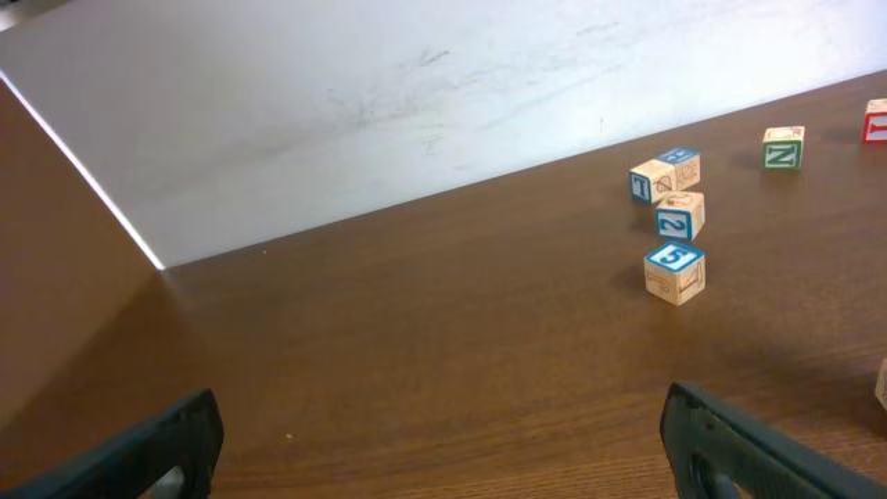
Which way, and how far, should the hand shift sideways to be centered on the blue-faced cube located at <675, 262>, in inches?
=> My estimate is 6.5 inches right.
Along the approach axis, how far is the blue-faced cube located at <675, 262> ahead of the jaws, in inches?
=> Around 8.3 inches forward.
